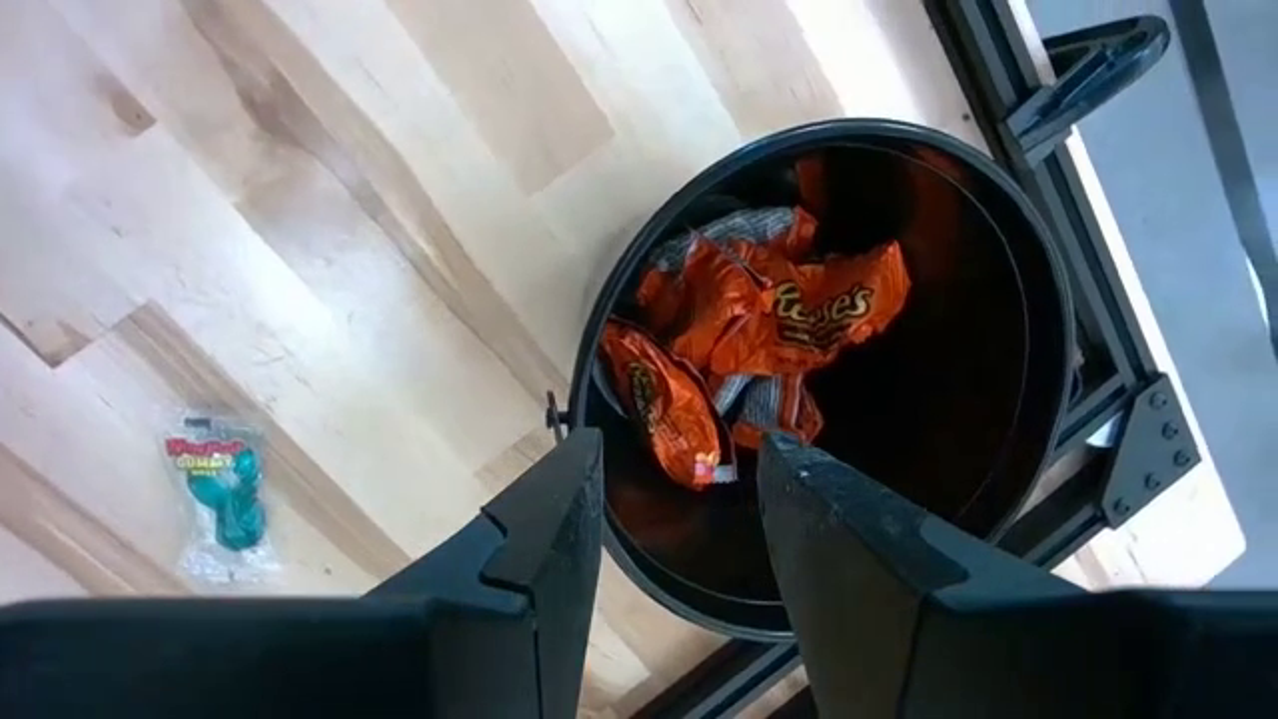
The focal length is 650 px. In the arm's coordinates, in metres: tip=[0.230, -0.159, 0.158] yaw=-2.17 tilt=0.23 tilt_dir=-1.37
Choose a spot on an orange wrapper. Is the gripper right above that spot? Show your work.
Orange wrapper: at (659, 386)
Going straight down, the gripper lands at: (605, 340)
Error right in the image ≈ 0.019 m
Error up in the image ≈ -0.017 m
Image right, in the arm's axes = (cos(yaw), sin(yaw)) = (cos(-2.17), sin(-2.17)) = (-0.564, -0.826)
Image up, in the arm's axes = (-sin(yaw), cos(yaw)) = (0.826, -0.564)
Move = error right * image right + error up * image up = 0.019 * (-0.564, -0.826) + (-0.017) * (0.826, -0.564) = (-0.025, -0.006) m
Target = tip + move = (0.230, -0.159) + (-0.025, -0.006) = (0.205, -0.165) m
Length of the move = sqrt((-0.025)^2 + (-0.006)^2) = 0.026 m
Lined up (within 0.02 m)? 0.026 >= 0.02, so no
